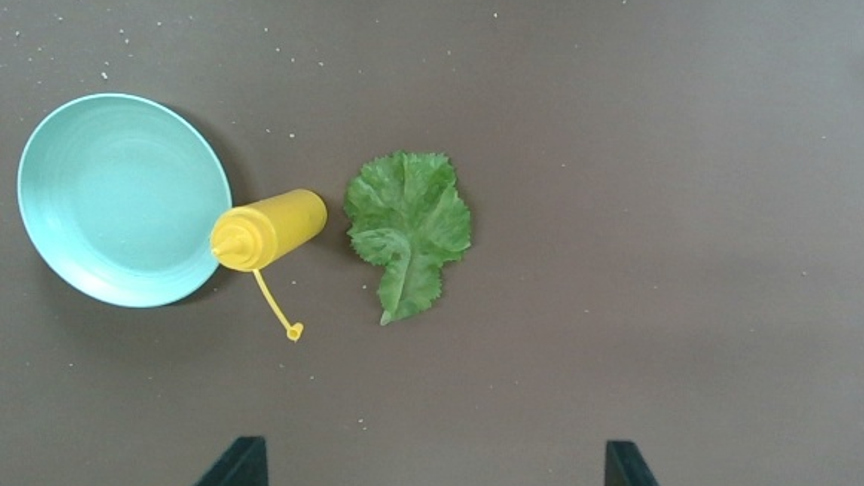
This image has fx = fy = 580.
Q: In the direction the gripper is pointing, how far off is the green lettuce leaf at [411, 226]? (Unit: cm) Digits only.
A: 38.4
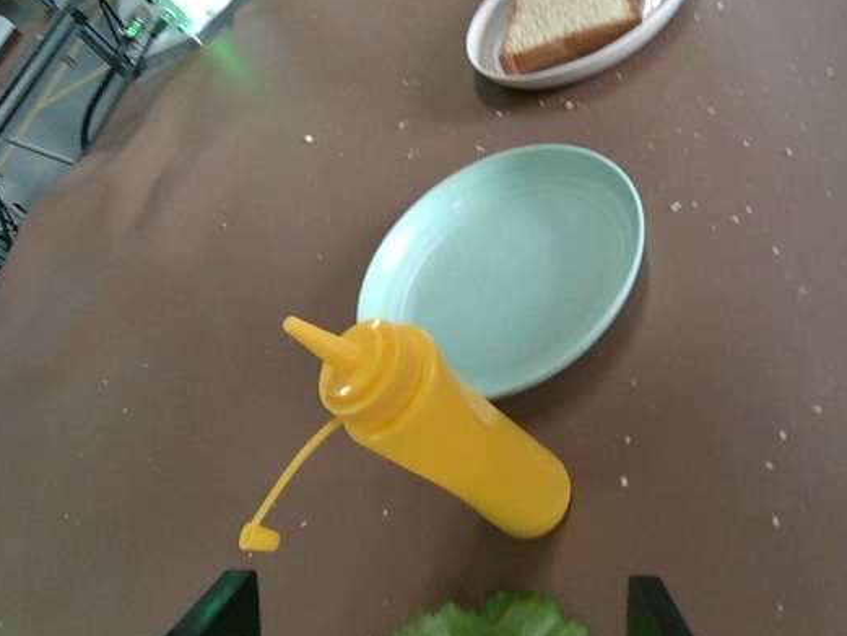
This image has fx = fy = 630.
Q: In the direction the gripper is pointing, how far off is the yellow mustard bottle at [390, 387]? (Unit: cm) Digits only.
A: 5.3
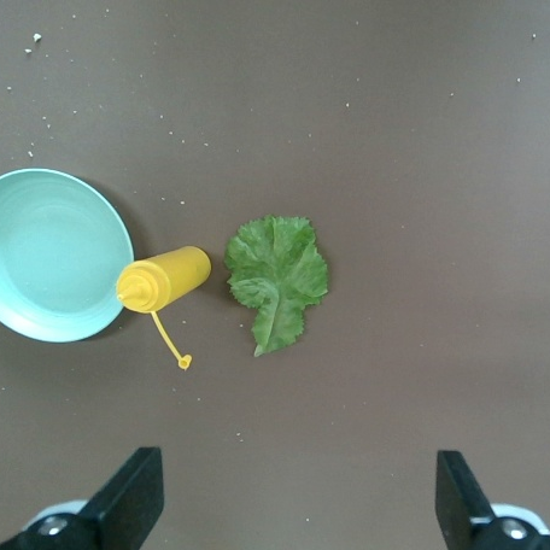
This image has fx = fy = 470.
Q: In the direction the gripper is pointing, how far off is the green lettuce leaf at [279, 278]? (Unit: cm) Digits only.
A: 38.4
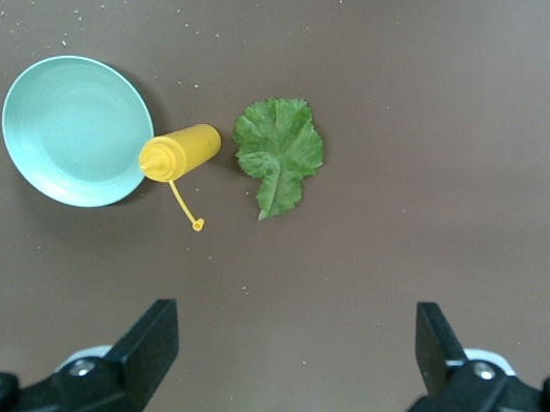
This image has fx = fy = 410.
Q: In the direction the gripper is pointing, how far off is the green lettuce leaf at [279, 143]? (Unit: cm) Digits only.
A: 38.2
